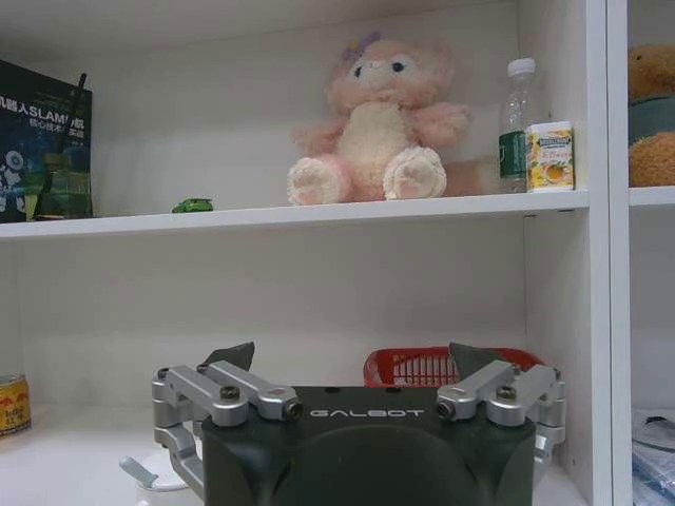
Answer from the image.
further back: the point at (352, 65) or the point at (273, 244): The point at (273, 244)
the pink plush at (379, 127) / the point at (72, 274) distance: 65.7 centimetres
the pink plush at (379, 127) z-depth: 56.1 centimetres
closer to camera (the point at (287, 79) vs the point at (562, 237)): The point at (562, 237)
